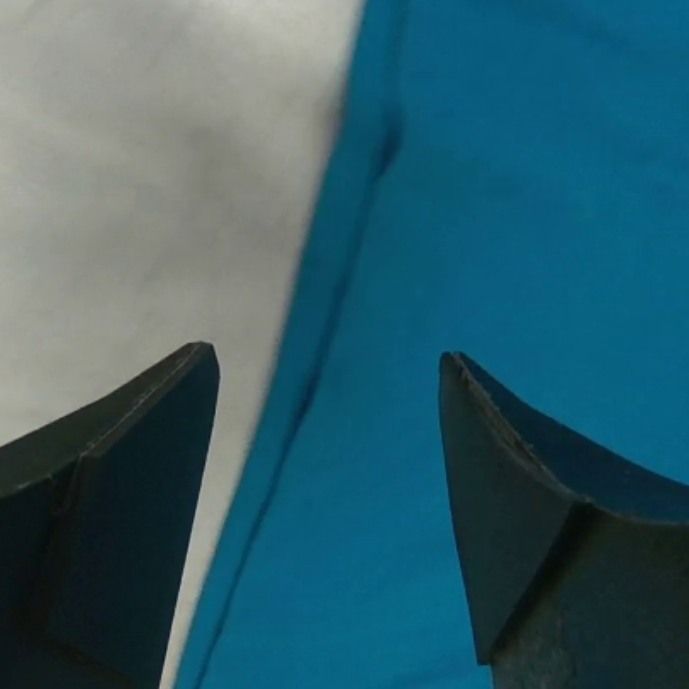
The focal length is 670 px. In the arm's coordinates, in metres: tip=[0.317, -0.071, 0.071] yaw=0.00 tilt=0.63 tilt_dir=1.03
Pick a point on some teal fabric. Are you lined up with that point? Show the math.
Teal fabric: at (610, 180)
Where the gripper would land, going straight down: (267, 283)
Gap right in the picture: about 0.118 m
Gap up in the picture: about 0.023 m
Picture right, in the arm's axes = (cos(yaw), sin(yaw)) = (cos(0.00), sin(0.00)) = (1.000, 0.000)
Picture up, in the arm's axes = (-sin(yaw), cos(yaw)) = (0.000, 1.000)
Move = gap right * picture right + gap up * picture up = 0.118 * (1.000, 0.000) + 0.023 * (0.000, 1.000) = (0.118, 0.023) m
New position = tip + move = (0.317, -0.071) + (0.118, 0.023) = (0.435, -0.048) m
Distance to move = sqrt(0.118^2 + 0.023^2) = 0.120 m
Lined up (within 0.02 m)? 0.120 >= 0.02, so no
